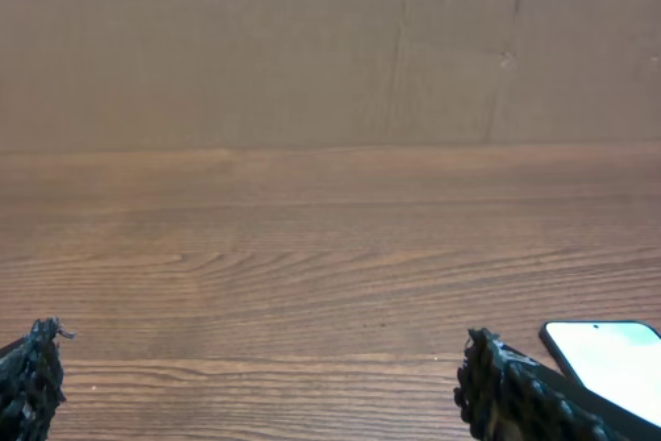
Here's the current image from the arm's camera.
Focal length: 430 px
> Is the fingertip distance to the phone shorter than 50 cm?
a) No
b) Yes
b)
